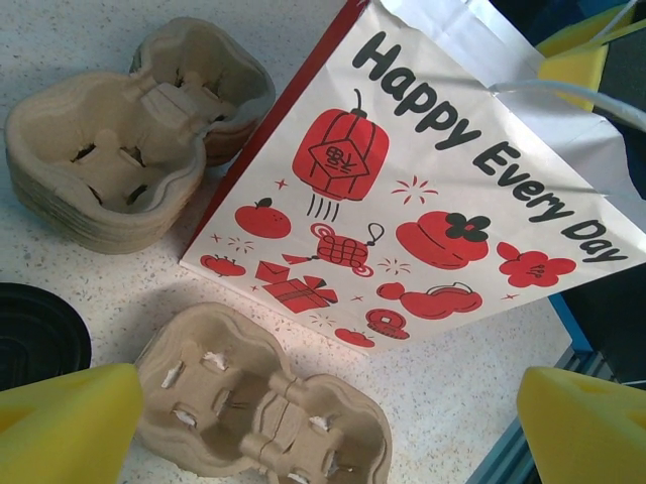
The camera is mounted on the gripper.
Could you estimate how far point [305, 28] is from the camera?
About 586mm.
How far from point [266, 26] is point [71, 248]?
About 403mm.
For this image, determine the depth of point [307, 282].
About 311mm.
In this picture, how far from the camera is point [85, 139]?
About 273mm.
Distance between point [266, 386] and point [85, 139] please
About 223mm.
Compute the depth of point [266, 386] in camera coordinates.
About 301mm.
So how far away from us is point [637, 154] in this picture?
About 570mm.
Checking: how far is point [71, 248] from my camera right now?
About 298mm.
